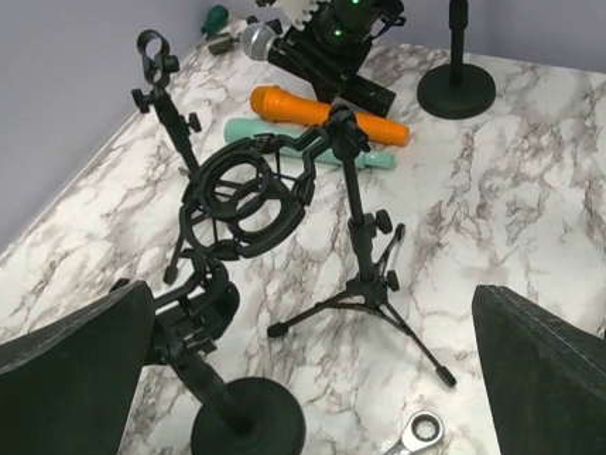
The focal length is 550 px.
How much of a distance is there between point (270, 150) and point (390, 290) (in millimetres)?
267

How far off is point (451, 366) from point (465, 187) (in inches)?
9.34

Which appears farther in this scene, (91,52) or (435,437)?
(91,52)

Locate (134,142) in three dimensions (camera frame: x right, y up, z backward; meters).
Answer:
(-0.251, 0.128, -0.847)

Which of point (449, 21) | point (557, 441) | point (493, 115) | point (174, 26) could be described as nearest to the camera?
point (557, 441)

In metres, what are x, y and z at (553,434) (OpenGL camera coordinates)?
(0.044, -0.036, -0.093)

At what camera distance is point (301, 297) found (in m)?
0.620

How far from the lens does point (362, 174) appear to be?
0.718 metres

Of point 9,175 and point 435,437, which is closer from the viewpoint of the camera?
point 435,437

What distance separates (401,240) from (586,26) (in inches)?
16.50

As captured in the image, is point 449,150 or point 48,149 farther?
point 48,149

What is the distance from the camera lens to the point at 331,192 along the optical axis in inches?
27.91

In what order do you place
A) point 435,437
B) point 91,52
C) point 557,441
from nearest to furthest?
point 557,441 → point 435,437 → point 91,52

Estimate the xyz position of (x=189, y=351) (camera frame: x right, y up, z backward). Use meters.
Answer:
(-0.080, -0.088, -0.399)

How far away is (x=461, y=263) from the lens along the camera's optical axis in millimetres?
607

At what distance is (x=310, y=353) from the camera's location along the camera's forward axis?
1.888 feet

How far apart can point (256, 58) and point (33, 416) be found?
2.232 feet

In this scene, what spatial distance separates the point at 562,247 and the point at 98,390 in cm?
58.0

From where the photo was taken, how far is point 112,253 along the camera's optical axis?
71.5cm

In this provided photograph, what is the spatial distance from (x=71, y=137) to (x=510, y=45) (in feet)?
2.170

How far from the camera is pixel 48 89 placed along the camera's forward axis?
76.0 cm

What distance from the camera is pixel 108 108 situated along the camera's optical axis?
85.6 cm

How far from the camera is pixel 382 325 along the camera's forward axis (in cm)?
57.9
